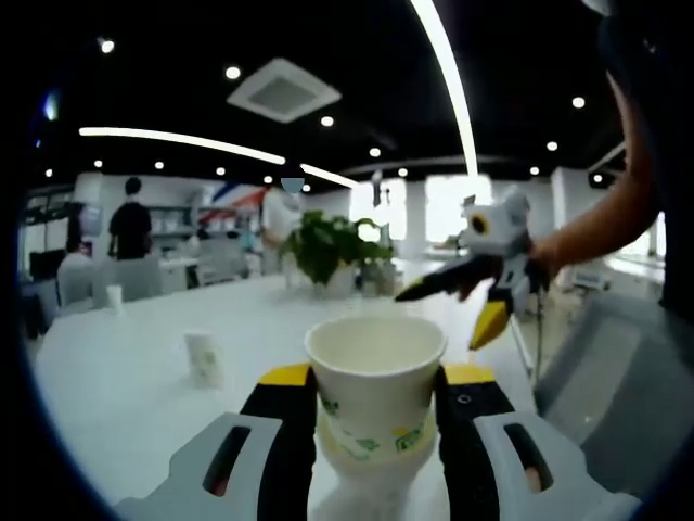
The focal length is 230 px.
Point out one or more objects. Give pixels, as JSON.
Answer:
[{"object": "white table", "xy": [130, 402]}]

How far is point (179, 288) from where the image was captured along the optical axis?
6.409ft

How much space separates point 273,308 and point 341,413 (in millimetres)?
634

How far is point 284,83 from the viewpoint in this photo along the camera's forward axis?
1.57 metres

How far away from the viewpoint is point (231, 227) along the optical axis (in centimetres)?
476.3

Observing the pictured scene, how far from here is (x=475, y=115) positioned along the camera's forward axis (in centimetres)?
272.1

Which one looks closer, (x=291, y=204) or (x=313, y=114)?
(x=291, y=204)

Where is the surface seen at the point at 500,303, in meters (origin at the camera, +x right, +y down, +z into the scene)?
(0.113, 0.032, 0.178)

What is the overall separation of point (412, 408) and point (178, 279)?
2.88m

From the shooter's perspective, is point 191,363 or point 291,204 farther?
point 291,204

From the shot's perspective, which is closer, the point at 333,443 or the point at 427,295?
the point at 333,443

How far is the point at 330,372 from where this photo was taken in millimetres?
85

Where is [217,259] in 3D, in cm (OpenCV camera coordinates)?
(-172.9, -7.0, 219.8)

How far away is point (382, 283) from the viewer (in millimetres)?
818

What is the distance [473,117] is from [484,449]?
12.960ft

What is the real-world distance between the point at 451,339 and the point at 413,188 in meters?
5.72

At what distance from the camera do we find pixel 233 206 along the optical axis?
4.85 metres

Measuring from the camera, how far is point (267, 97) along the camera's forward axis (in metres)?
1.76
